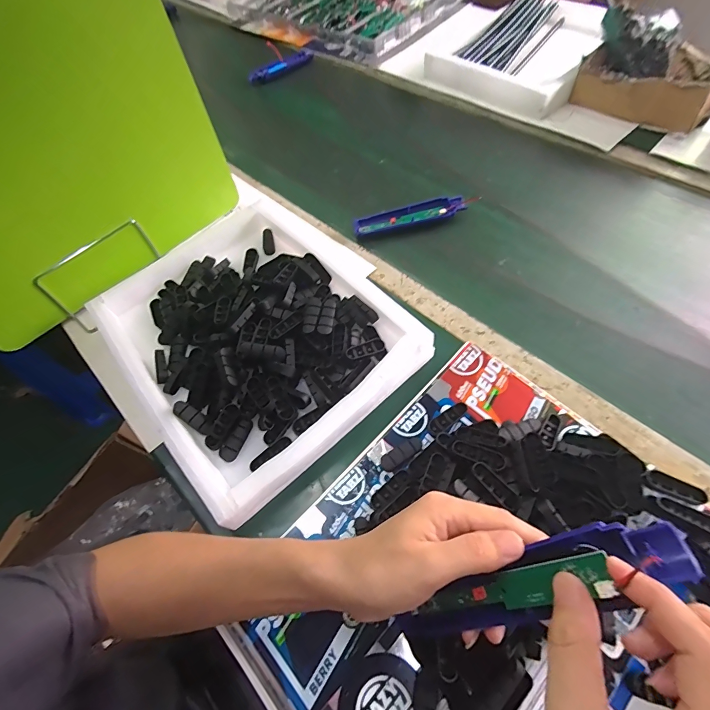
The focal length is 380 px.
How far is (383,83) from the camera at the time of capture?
827mm

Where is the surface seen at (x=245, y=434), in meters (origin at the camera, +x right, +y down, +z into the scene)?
(-0.116, 0.085, 0.399)

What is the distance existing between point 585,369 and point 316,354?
1.067 ft

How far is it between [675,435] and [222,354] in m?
0.496

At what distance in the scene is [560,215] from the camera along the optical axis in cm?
57.5

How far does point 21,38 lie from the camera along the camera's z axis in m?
0.173

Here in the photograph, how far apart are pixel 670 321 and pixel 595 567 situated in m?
0.418

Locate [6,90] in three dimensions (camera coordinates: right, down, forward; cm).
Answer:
(-19.8, -15.0, 21.4)

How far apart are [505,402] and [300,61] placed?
97.5cm

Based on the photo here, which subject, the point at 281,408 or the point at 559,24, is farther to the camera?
the point at 559,24

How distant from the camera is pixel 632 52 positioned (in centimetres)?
65.3

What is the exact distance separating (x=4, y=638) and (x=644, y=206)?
83.7cm

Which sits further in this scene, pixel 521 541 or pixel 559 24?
pixel 559 24

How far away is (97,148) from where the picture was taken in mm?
364

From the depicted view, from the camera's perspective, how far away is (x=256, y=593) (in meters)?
0.263

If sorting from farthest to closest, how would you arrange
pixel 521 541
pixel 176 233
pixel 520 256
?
1. pixel 176 233
2. pixel 520 256
3. pixel 521 541

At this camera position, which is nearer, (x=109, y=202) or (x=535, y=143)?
(x=109, y=202)

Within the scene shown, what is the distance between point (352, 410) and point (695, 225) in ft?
1.850

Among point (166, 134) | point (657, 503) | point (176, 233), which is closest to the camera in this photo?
point (657, 503)

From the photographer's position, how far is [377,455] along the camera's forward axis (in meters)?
0.393

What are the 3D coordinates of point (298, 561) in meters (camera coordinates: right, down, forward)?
(-0.037, 0.138, 0.251)

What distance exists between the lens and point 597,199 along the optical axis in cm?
59.0

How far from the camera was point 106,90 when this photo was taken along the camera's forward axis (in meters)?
0.310
